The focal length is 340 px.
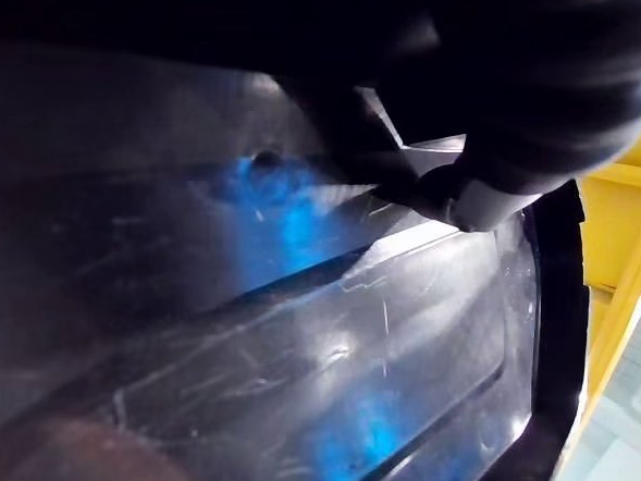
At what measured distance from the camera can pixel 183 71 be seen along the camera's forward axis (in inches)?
2.80

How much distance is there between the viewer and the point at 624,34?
0.122 feet

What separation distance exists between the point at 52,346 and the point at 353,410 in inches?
3.14

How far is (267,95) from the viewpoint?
0.081 metres

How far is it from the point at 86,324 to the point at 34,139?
0.034m

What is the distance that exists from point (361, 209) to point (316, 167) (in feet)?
0.069

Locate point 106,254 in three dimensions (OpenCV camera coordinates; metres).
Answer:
(-0.041, 0.003, 0.066)

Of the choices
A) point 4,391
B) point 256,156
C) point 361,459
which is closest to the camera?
point 4,391

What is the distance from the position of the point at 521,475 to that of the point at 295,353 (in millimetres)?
167

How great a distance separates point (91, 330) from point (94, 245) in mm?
16

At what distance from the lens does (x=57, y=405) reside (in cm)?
6.4

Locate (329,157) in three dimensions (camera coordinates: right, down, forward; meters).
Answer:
(0.002, -0.022, 0.092)

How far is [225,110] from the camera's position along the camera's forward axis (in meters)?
0.076

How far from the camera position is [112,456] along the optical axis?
7.3cm

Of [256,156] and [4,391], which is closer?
[4,391]

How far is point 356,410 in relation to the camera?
0.344ft

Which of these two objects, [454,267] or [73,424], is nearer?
[73,424]

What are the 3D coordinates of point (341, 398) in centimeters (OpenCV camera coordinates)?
(0.6, 4.8, 10.1)

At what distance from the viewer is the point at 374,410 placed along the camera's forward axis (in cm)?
11.0

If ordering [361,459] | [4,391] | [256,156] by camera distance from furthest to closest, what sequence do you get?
[361,459], [256,156], [4,391]

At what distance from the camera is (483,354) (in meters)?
0.157

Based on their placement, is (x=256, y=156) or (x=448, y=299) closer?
(x=256, y=156)

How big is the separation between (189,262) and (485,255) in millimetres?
125
